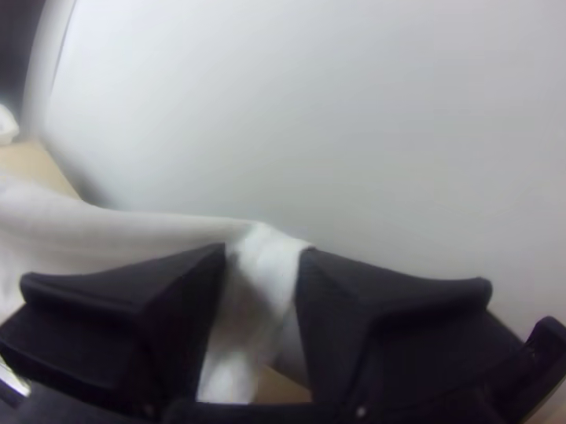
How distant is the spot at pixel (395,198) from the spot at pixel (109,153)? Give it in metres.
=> around 0.547 metres
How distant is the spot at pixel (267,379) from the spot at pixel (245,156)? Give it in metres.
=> around 0.296 metres
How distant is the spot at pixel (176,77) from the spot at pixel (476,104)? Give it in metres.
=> around 0.442 metres
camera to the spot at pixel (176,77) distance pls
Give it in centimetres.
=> around 37.8 centimetres
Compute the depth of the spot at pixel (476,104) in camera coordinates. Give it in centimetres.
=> around 23.9 centimetres
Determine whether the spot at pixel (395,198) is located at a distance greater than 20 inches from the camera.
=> no
